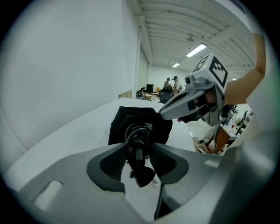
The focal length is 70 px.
How far away from the viewer does point (159,52) sit? Report lengths in centimetres. No need to be exact. Say it as you would aloud. Answer: Two hundred sixty-five centimetres.
Give the 3D distance separating point (126,69) and point (113,124). Report lengths in centimetres. No need to be exact. Say it as you would aloud. Answer: One hundred eleven centimetres.
How far away from the viewer does point (113,124) sit? Report lengths in centimetres. No need to be exact. Say it as you would aloud. Answer: Thirty centimetres.
From where this photo was taken, how far away is point (132,91)? Report lengths in centimetres. No need to be exact. Say it as you would aloud. Answer: One hundred sixty-two centimetres.
Where along the depth axis is point (95,78), counting from the camera? Report lengths in centimetres. No need to be exact. Say it as you would aloud. Answer: Forty-nine centimetres.
Work out how far point (167,53) is from the camera's viewpoint. Report lengths in centimetres. No need to be exact. Say it as you would aloud. Answer: Two hundred sixty centimetres.
From the camera, how far is point (139,93)? Report lengths in centimetres. No need to be exact. Say it as you would aloud. Answer: Three hundred thirty-one centimetres.
Need depth of point (126,69) from the camera. Report lengths in centimetres. No need to be exact. Say it as you would aloud. Answer: One hundred six centimetres.
